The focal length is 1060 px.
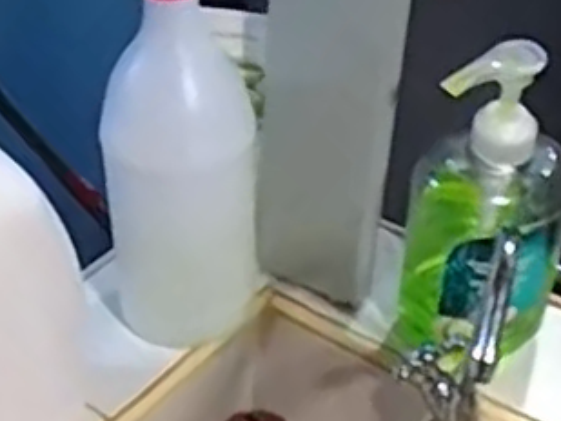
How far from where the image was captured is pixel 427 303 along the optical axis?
641 mm

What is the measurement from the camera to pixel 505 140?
1.895 ft

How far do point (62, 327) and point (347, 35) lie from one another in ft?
0.747

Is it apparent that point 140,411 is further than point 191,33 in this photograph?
Yes

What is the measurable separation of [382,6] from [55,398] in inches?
11.39

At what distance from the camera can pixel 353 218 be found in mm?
660

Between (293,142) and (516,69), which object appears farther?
(293,142)

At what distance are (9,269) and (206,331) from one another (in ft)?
0.485

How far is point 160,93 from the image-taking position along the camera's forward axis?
57.3 centimetres

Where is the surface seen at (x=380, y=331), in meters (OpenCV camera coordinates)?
(0.066, 0.079, 0.695)

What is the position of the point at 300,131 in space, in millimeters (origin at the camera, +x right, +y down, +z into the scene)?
(12, -48, 636)

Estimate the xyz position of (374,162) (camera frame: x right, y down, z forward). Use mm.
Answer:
(57, -29, 632)

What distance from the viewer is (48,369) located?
605 millimetres

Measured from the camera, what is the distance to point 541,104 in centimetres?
219.3

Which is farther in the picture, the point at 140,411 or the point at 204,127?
the point at 140,411

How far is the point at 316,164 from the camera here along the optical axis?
64.6cm

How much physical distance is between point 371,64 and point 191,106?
10.4 centimetres

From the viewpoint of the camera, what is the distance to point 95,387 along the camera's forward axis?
62.8 centimetres

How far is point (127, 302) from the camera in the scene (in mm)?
673

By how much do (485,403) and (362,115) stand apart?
0.190 m

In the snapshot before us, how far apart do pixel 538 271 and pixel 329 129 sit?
0.149 meters
